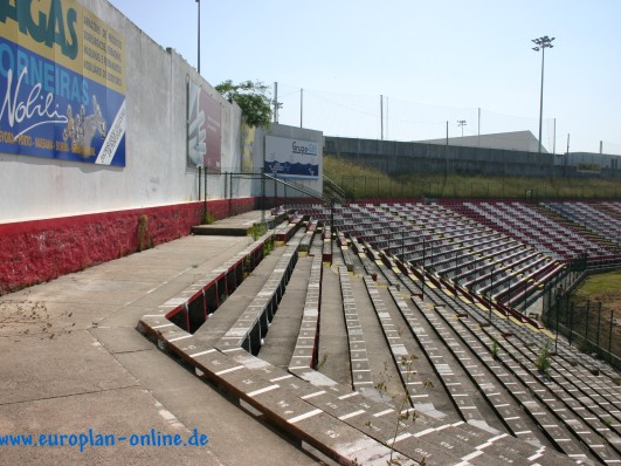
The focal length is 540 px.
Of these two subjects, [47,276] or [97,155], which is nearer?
[47,276]

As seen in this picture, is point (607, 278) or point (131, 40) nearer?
point (131, 40)

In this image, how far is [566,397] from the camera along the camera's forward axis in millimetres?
8550

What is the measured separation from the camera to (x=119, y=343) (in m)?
4.67

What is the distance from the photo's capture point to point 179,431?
3115 millimetres

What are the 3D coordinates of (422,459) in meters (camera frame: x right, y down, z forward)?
(0.58, 1.16, 2.78)

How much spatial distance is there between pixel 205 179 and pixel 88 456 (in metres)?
13.2

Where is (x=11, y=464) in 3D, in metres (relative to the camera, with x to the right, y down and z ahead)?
(-1.49, 1.15, 2.64)

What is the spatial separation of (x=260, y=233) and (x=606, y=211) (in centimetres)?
4062

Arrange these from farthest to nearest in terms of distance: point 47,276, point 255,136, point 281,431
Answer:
1. point 255,136
2. point 47,276
3. point 281,431

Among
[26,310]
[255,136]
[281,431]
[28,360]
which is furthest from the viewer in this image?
[255,136]

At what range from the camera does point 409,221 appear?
30.3 meters

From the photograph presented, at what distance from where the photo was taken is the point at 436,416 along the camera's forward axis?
4208 mm

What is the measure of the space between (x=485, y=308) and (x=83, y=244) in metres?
13.5

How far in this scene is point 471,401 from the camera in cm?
609

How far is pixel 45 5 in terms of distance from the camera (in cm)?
736

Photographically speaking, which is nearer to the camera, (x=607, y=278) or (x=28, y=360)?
(x=28, y=360)

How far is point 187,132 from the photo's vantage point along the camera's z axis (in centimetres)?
1487

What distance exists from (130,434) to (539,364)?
9.00 m

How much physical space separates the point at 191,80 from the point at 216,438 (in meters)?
13.5

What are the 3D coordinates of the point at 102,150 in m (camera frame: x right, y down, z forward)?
(-3.65, -1.45, 9.35)

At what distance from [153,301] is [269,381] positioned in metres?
2.64

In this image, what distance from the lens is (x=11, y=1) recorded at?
21.6ft
